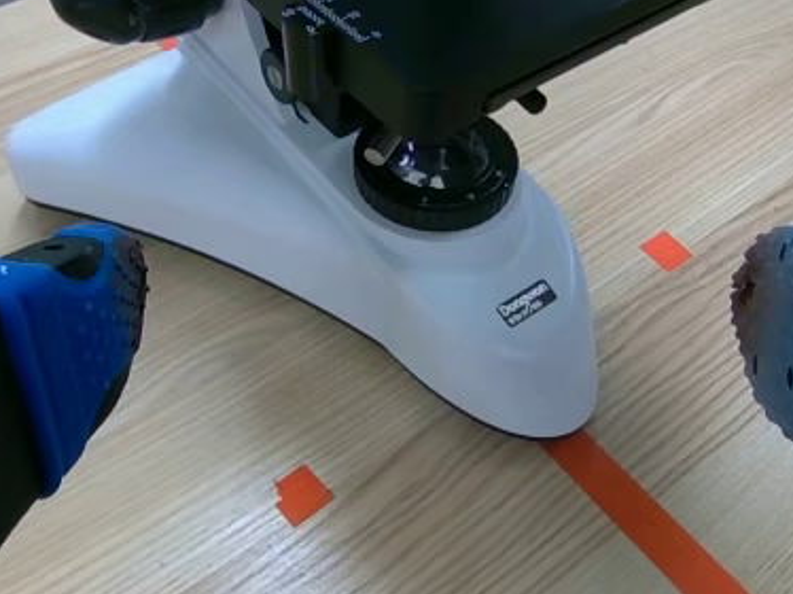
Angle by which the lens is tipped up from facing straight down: 38°
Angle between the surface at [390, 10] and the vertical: 89°
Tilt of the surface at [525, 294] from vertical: 69°
